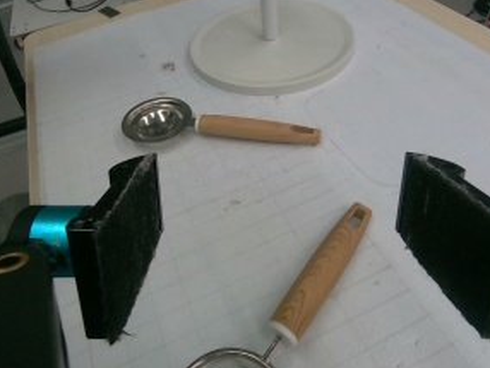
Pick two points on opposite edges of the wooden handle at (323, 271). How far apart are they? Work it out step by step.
Physical span ≈ 2.1 cm
Edges: (309, 262), (336, 280)
Apparent span = √((336 − 309)² + (280 − 262)²) = 32 px
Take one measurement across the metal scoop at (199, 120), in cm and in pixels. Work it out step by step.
Physical span ≈ 16.6 cm
Edges: (124, 119), (281, 122)
Apparent span = √((281 − 124)² + (122 − 119)²) = 157 px
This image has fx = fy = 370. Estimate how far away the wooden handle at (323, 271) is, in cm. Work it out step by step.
Depth = focal length × physical span / apparent span = 370 × 2.1 / 32 = 24.3 cm
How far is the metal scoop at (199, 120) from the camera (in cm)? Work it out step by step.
Depth = focal length × physical span / apparent span = 370 × 16.6 / 157 = 39.1 cm
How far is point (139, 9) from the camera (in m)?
0.607
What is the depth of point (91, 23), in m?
0.595
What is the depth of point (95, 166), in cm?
37.1
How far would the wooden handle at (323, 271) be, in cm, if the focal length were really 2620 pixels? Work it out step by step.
Depth = focal length × physical span / apparent span = 2620 × 2.1 / 32 = 171.9 cm
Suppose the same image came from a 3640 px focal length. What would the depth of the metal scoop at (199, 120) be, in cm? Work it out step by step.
Depth = focal length × physical span / apparent span = 3640 × 16.6 / 157 = 384.9 cm
